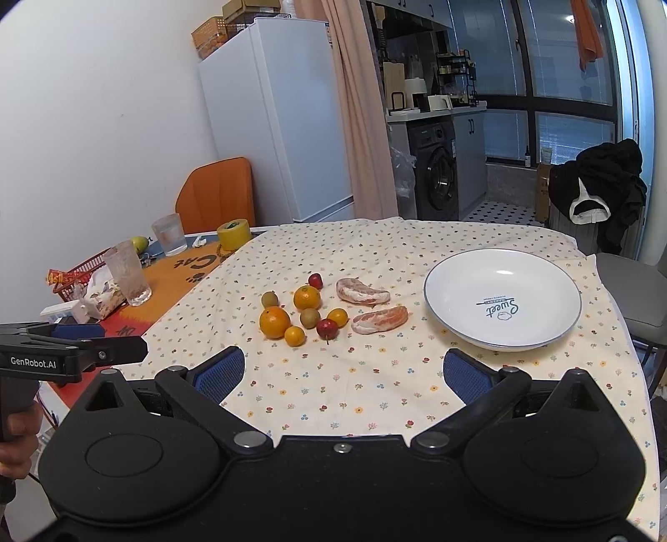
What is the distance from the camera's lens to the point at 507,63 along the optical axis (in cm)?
196.0

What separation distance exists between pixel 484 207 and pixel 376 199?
5.146ft

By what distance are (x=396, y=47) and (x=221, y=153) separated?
5.959 ft

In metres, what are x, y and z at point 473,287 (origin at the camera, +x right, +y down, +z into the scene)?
(0.181, 0.015, 0.406)

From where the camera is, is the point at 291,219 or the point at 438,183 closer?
the point at 291,219

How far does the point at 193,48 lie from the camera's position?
110.2cm

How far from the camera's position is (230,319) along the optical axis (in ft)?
1.49

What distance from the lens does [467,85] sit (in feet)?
7.32

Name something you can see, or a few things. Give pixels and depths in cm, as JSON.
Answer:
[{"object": "red basket", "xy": [75, 274], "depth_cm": 54.7}, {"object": "empty white bowl", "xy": [450, 308], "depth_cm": 37.9}]

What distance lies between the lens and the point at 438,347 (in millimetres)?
337

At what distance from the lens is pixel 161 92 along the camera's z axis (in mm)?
1087

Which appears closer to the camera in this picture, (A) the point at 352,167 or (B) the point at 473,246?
(B) the point at 473,246

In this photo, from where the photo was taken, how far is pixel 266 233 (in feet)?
2.39

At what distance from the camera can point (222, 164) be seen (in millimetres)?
1270

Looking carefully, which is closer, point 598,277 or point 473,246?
point 598,277

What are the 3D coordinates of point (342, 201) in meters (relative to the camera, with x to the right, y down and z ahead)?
(-0.005, -0.333, 1.379)

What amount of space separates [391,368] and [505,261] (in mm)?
237

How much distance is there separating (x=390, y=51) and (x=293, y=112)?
1.63 m
